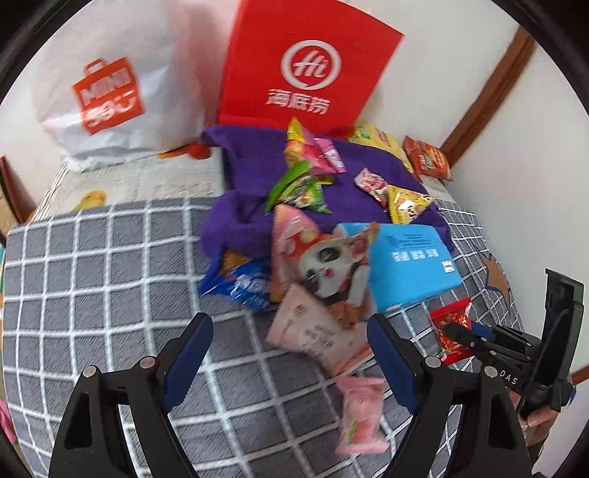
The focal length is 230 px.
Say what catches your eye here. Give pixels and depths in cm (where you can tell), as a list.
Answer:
- small pink packet (360,419): 13.3 cm
- purple cloth (254,172): 28.3 cm
- white plastic bag (110,92)
- red paper bag (305,70): 23.8 cm
- pale pink packet (316,330): 16.1 cm
- pink panda snack bag (324,257): 15.1 cm

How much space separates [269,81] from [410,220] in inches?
11.22

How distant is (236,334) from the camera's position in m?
0.171

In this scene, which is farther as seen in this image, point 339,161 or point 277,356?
point 339,161

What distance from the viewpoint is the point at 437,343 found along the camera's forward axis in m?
0.220

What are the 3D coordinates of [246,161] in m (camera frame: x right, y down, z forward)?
(-0.063, -0.133, 0.292)

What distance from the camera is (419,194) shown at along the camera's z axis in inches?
11.37

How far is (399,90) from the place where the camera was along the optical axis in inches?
14.88

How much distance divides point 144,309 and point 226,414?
10.4 cm

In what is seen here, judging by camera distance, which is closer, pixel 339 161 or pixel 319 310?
pixel 319 310

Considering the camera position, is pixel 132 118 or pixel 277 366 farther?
pixel 132 118

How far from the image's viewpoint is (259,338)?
175 millimetres

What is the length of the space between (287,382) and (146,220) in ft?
0.653

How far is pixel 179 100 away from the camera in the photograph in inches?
8.30

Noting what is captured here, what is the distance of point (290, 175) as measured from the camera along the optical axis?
0.224 metres

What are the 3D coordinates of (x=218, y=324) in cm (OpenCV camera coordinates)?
(-5.9, 5.6, 17.1)

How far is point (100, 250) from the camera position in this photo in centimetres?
15.9

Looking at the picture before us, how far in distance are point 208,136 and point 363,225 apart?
9.06 inches
